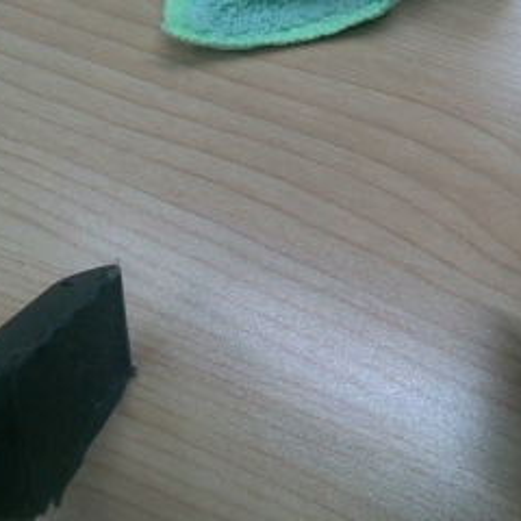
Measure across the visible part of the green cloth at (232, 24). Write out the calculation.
True size ≈ 5.9 cm
Edge pixels: (161, 24), (354, 24)
Apparent size = 354 - 161 = 193 px
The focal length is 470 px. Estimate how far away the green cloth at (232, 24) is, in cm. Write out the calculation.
Depth = focal length · true size / apparent size = 470 · 5.9 / 193 = 14.4 cm
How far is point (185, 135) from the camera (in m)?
0.130
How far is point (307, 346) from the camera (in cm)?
10.1
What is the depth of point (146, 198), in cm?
12.0
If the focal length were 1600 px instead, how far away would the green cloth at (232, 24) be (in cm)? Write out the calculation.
Depth = focal length · true size / apparent size = 1600 · 5.9 / 193 = 48.9 cm
